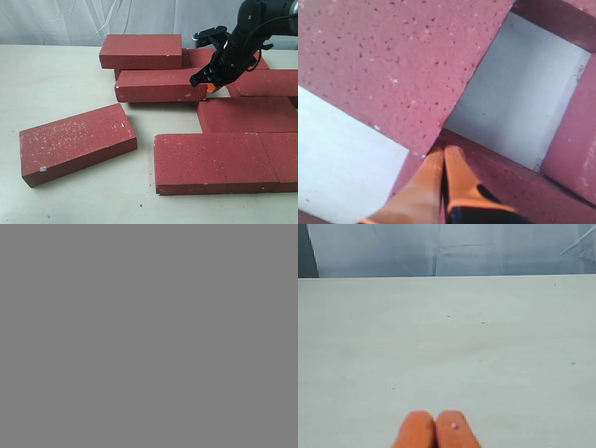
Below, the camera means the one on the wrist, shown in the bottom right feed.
depth reading for the bench at [365, 346]: 53.3 cm
distance camera to the spot at [486, 417]: 41.3 cm
the spot at [590, 266] range from camera: 71.0 cm
